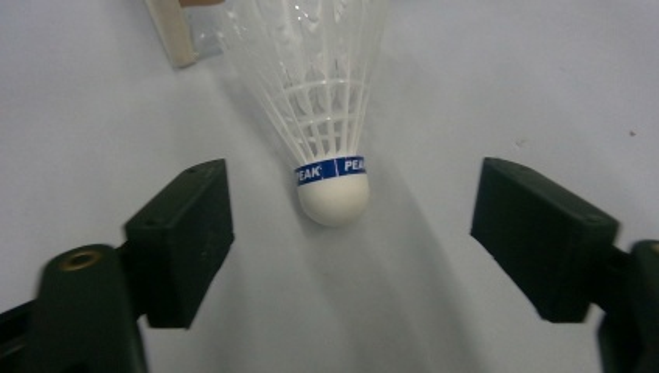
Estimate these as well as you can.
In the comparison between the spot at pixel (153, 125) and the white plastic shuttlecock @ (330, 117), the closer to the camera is the white plastic shuttlecock @ (330, 117).
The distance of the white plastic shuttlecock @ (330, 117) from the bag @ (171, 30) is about 3.1 inches.
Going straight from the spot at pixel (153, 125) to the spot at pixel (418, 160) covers 4.6 inches.
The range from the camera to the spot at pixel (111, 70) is 6.2 inches.
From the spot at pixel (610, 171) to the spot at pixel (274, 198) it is 5.5 inches.
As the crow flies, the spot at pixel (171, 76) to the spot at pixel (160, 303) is 4.8 inches.
